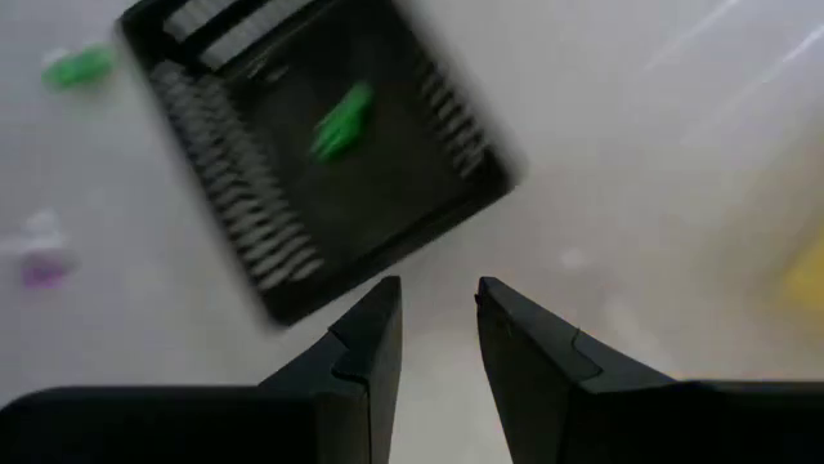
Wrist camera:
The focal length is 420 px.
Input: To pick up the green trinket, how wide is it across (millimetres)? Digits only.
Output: 19
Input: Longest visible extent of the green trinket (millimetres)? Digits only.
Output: 42
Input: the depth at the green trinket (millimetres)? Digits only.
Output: 202
